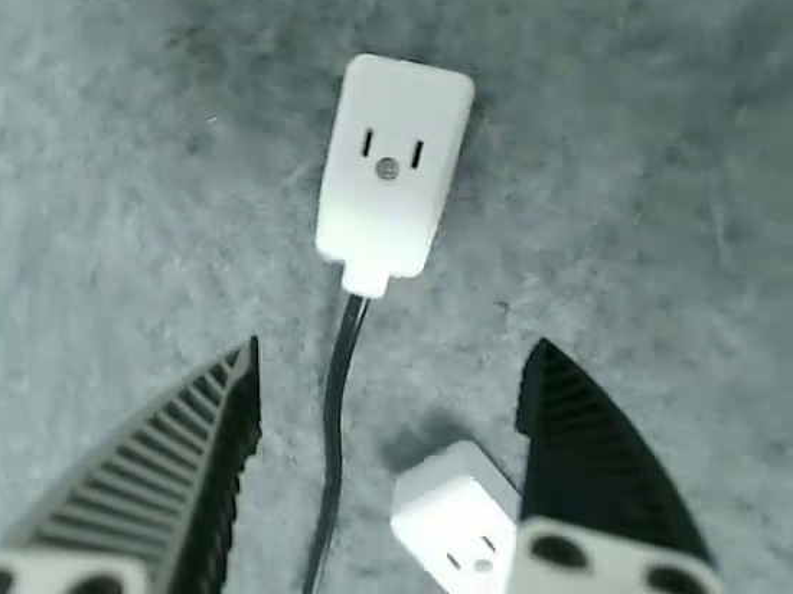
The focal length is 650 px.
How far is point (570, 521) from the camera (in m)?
0.080
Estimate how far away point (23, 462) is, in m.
0.252
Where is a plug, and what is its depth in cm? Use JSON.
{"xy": [404, 111], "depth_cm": 15.2}
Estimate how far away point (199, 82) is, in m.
0.188
